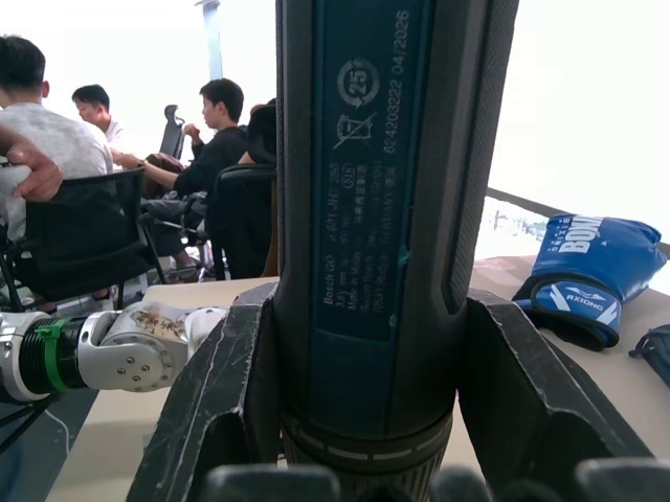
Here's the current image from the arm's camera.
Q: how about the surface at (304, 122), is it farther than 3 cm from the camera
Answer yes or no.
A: yes
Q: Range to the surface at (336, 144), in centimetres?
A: 6.0 cm
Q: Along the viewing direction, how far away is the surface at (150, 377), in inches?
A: 11.6 in
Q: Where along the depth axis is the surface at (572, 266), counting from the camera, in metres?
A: 0.581 m
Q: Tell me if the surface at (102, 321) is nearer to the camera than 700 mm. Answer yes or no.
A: yes
